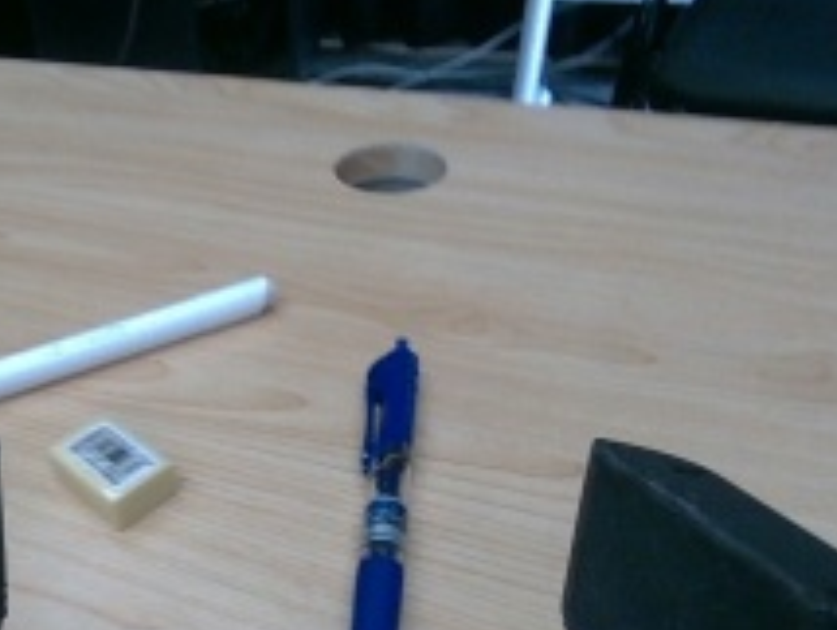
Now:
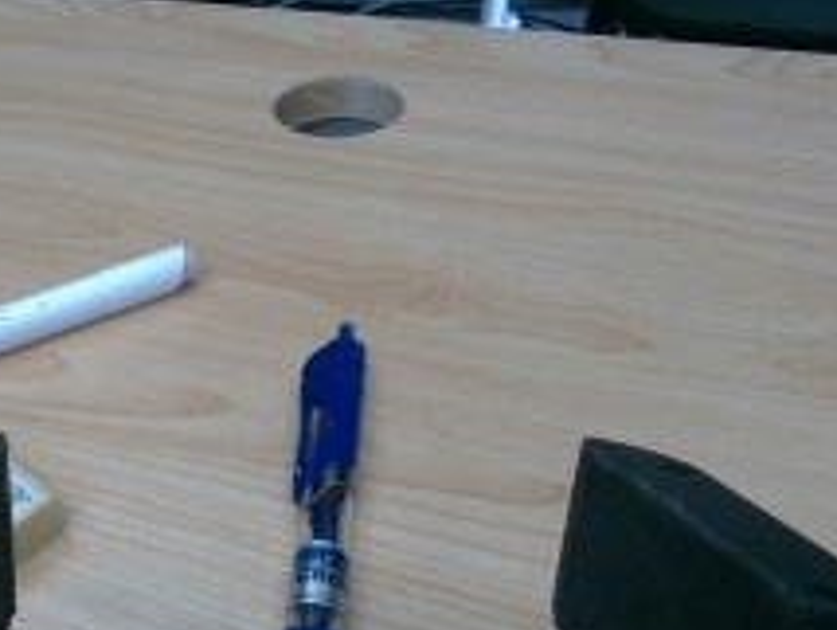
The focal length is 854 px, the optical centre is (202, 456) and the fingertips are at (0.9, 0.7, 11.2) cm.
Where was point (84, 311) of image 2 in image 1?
[183, 328]
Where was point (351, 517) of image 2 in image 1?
[409, 485]
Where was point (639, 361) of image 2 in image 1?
[645, 372]
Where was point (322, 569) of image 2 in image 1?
[388, 515]
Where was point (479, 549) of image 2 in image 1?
[513, 510]
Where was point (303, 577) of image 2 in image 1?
[372, 522]
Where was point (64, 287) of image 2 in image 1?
[164, 310]
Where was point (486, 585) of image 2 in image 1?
[519, 535]
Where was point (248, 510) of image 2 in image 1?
[324, 480]
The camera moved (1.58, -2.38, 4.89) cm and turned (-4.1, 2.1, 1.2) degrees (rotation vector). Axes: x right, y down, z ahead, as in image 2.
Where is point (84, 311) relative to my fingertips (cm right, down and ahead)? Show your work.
Same point in image 1: (183, 328)
Lens distortion: small
With the camera's turn undone = (183, 328) rotated by (4.1, -2.1, -1.2) degrees = (148, 265)
Disparity in x = 148 - 84 = 64 px
Pixels from centre = 148 - 202 = -54 px
Depth = (focal length * move right - pixels from centre * move ahead) / disparity = (854 * 1.58 - (-54) * 4.89) / 64 = (1349.32 - (-264.06)) / 64 = 1613.38 / 64 = 25.2 cm
Right of the camera = (x - centre x) * depth / focal length = (84 - 202) * 25.2 / 854 = -3.5 cm
Down from the camera = (y - centre y) * depth / focal length = (311 - 456) * 25.2 / 854 = -4.3 cm
Offset = (right, down, depth) - fingertips = (-3.5, -4.3, 25.2) - (0.9, 0.7, 11.2) = (-4.4, -5.0, 14.0) cm
Would closing now pinch that exact spot? no
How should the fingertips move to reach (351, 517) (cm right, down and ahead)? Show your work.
Same point in image 1: (409, 485)
Lens distortion: small
With the camera's turn undone = (409, 485) rotated by (4.1, -2.1, -1.2) degrees = (376, 420)
Disparity in y = 420 - 517 = -97 px
Pixels from centre = 420 - 456 = -36 px
Depth = (focal length * move down - pixels from centre * move ahead) / disparity = (854 * (-2.38) - (-36) * 4.89) / (-97) = (-2032.52 - (-176.04)) / (-97) = -1856.48 / (-97) = 19.1 cm
Right of the camera = (x - centre x) * depth / focal length = (351 - 202) * 19.1 / 854 = 3.3 cm
Down from the camera = (y - centre y) * depth / focal length = (517 - 456) * 19.1 / 854 = 1.4 cm
Offset = (right, down, depth) - fingertips = (3.3, 1.4, 19.1) - (0.9, 0.7, 11.2) = (2.4, 0.7, 7.9) cm
Would closing now pinch that exact spot? no
